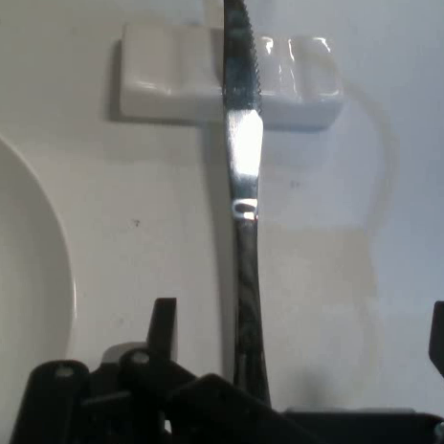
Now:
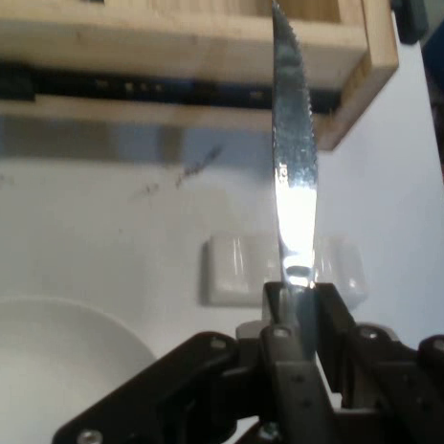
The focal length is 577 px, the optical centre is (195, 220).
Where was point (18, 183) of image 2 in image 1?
out of view
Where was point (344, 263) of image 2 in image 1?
[310, 64]
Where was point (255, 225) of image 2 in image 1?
[191, 22]
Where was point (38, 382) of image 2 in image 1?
out of view
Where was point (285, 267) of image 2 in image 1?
moved
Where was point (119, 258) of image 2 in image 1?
out of view
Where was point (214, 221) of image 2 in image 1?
[134, 14]
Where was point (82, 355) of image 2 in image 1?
out of view
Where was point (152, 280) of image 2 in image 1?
[41, 86]
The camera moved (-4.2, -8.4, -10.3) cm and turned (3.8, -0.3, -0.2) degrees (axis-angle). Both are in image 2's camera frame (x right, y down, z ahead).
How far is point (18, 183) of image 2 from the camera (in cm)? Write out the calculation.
Match in image 1: out of view, so can't triangulate
Estimated depth ~ 38.9 cm
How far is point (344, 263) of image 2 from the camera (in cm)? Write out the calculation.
Match in image 1: (310, 64)
Lens distortion: small
Without the rotation = (310, 64) rotated by (-3.8, 0.3, 0.2) degrees = (312, 105)
Shift in y = 105 - 263 = -158 px
Pixels from centre = 105 - 220 = -115 px
Depth = (focal length * move down - pixels from centre * move ahead) / shift = (577 * (-8.4) - (-115) * (-10.3)) / (-158) = (-4846.8 - 1184.5) / (-158) = -6031.3 / (-158) = 38.2 cm
